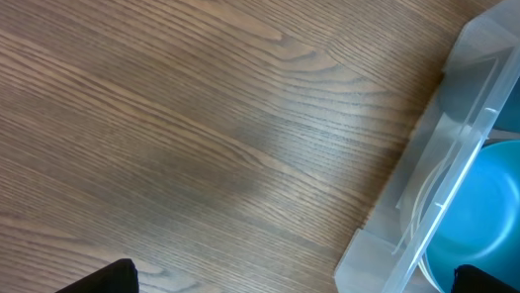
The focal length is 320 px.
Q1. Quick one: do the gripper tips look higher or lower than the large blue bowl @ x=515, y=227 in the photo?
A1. lower

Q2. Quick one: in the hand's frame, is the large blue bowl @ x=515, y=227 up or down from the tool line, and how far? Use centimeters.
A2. 15.2 down

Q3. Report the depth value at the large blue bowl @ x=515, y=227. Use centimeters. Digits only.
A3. 36.0

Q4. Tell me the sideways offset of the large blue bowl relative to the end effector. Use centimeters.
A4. 24.6 to the right

